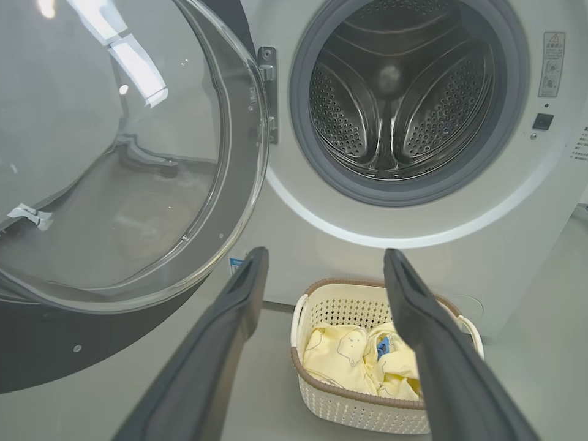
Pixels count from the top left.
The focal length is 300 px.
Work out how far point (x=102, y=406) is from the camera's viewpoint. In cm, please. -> 52.3 centimeters.
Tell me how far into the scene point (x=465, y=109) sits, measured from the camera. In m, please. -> 0.414 meters.
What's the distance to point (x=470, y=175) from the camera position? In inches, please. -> 17.1 inches.
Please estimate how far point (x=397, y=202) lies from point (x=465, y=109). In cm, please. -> 17.2 centimeters.
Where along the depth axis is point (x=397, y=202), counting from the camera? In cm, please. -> 49.2 centimeters.
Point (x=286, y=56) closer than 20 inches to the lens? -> Yes.
